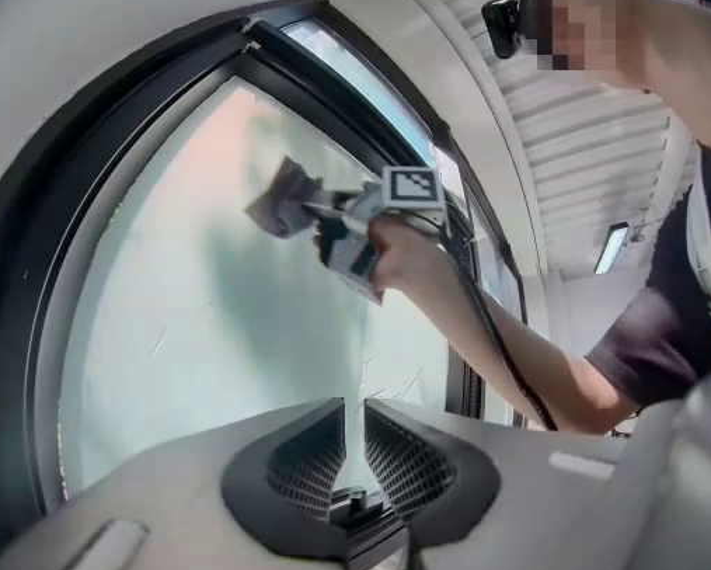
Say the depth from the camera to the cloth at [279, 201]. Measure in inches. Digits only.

10.8

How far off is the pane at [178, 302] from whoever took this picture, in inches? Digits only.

7.7

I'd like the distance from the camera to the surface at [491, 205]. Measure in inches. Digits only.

64.7

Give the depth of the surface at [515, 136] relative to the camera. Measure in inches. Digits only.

41.3

